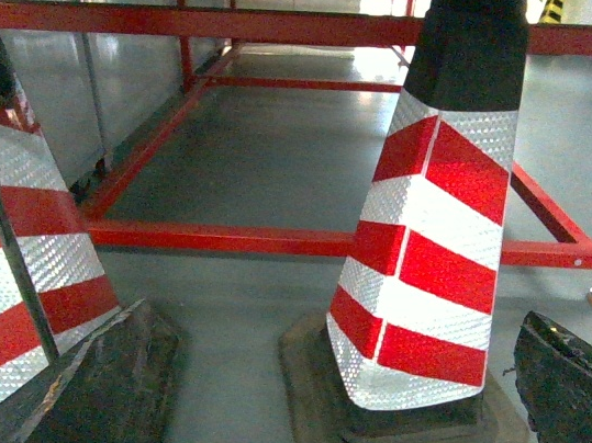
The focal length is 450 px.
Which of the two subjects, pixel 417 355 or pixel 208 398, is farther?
pixel 208 398

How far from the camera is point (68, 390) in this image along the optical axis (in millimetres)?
71

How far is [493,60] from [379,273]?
0.890ft

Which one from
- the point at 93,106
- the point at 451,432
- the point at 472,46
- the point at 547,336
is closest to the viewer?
the point at 547,336

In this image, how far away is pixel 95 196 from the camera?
1028mm

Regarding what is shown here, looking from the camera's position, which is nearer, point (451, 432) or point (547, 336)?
point (547, 336)

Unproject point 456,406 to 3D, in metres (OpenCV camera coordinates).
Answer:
(0.235, 0.272, 0.643)

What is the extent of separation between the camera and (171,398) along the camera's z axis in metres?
0.729

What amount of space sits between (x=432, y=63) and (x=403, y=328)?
317mm

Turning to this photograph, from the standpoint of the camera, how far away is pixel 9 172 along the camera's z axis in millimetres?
457

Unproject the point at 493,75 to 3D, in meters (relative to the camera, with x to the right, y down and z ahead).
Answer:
(0.200, -0.149, 0.450)

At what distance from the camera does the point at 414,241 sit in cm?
51.0

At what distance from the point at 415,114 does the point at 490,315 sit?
0.287 metres

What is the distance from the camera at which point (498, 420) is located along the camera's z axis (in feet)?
2.247

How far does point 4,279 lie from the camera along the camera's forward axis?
18.46 inches

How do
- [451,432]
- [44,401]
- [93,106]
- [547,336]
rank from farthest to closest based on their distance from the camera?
[93,106] > [451,432] > [547,336] > [44,401]

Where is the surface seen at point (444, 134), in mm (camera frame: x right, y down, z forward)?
(155, -91, 464)

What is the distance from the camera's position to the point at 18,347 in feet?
1.646

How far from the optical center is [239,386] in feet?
2.473

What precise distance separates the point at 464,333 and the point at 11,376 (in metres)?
0.558

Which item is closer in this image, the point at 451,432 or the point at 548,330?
the point at 548,330

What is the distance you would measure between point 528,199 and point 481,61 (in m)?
0.821

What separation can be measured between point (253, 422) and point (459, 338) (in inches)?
13.63
